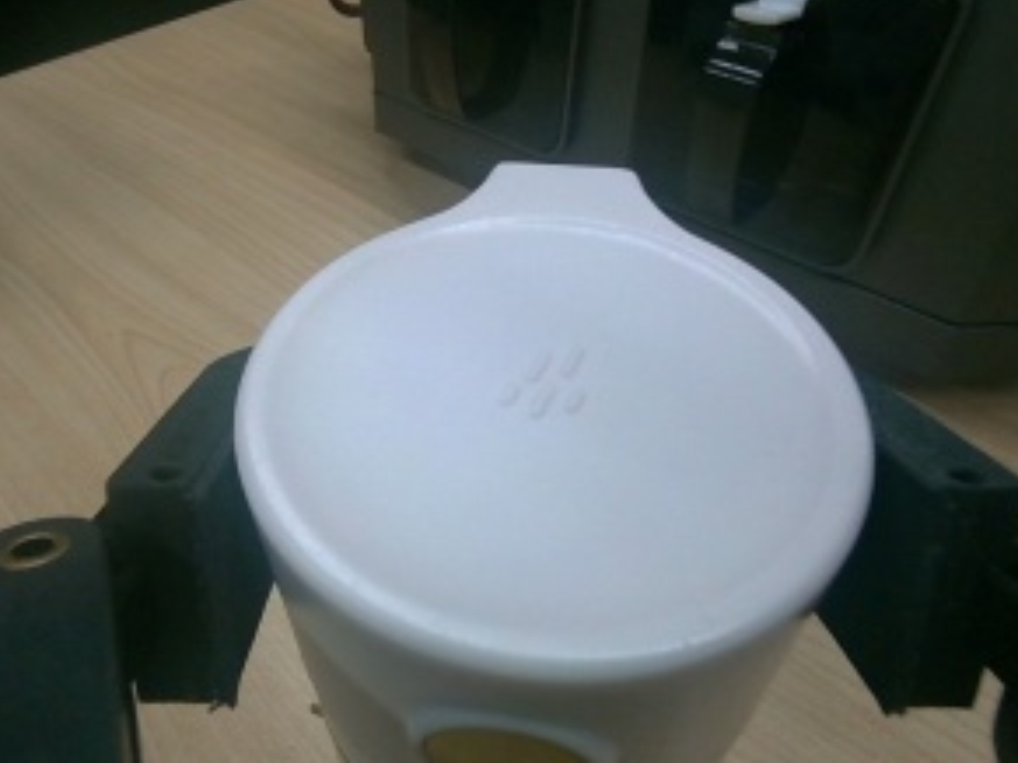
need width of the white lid roughly 5.9 cm
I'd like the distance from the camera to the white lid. roughly 7.3 cm
